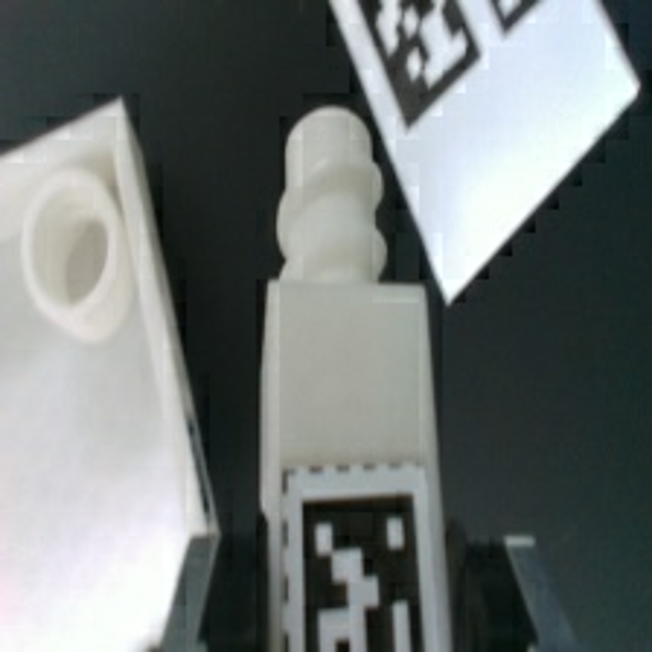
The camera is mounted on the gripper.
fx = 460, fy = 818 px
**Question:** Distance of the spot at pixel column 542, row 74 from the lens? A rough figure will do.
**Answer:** That's 24 centimetres.

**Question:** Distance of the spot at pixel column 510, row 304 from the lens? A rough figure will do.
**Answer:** That's 22 centimetres.

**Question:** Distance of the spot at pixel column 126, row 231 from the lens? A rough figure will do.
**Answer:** That's 18 centimetres.

